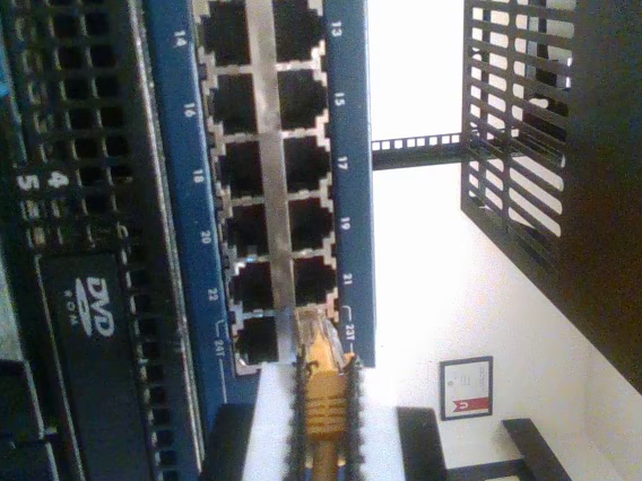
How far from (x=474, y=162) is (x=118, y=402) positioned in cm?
45.9

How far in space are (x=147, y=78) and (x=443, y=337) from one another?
2853 millimetres

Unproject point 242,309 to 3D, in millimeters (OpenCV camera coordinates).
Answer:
(-19, 16, 163)

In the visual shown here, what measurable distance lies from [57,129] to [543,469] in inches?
120.75

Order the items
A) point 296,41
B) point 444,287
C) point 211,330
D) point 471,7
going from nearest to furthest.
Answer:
point 296,41
point 211,330
point 471,7
point 444,287

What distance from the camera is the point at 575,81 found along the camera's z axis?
14.60 inches

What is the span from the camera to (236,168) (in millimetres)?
151

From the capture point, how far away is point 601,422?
9.922 ft

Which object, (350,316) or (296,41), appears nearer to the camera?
(296,41)

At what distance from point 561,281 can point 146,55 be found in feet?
1.11

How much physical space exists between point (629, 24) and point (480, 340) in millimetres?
2695

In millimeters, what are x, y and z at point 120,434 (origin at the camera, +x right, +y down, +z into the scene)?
(-45, 43, 157)

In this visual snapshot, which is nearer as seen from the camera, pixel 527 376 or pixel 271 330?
pixel 271 330

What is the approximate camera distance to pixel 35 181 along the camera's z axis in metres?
0.13

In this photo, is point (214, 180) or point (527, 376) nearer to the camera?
point (214, 180)

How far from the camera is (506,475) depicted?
2960 mm

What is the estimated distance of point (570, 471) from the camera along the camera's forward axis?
2.95 m

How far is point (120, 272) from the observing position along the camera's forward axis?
0.14 metres

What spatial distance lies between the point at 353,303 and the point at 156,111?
0.208 feet

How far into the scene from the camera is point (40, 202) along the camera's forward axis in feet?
0.44

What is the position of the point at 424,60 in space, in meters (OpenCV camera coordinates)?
(0.300, -0.523, 1.988)

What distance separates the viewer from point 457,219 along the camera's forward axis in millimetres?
2803

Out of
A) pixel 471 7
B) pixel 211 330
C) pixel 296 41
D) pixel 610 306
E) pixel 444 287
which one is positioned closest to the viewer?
pixel 296 41
